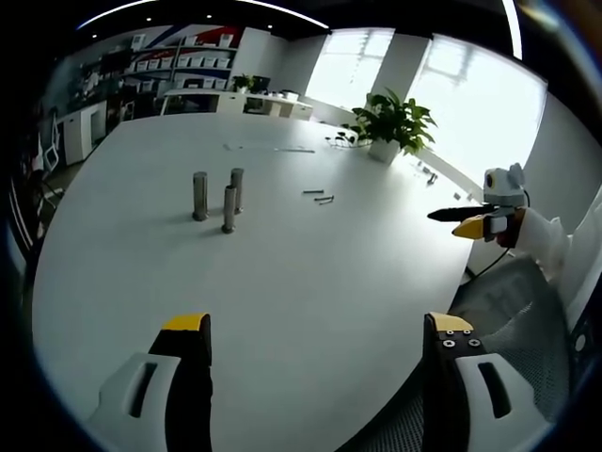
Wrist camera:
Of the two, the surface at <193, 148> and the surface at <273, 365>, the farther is the surface at <193, 148>.
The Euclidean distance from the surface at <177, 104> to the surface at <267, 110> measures 7 feet.
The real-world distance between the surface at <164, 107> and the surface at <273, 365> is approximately 11 feet.
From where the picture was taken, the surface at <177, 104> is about 10 feet away.
